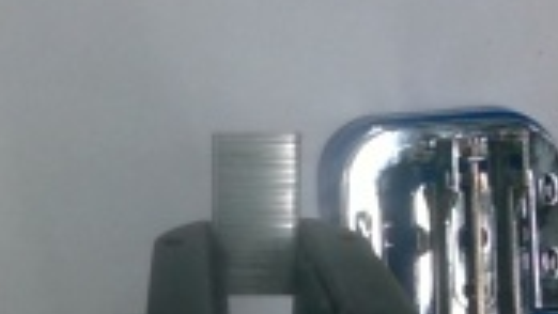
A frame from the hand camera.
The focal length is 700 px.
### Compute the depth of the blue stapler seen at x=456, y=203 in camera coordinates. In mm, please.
Roughly 166 millimetres

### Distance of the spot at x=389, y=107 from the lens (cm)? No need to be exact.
Roughly 19 centimetres

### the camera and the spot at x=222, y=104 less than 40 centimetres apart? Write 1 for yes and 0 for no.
1

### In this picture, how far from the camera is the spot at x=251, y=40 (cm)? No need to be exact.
Roughly 19 centimetres

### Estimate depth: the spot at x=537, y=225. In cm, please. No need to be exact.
Roughly 17 centimetres

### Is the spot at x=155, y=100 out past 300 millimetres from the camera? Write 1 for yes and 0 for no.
0

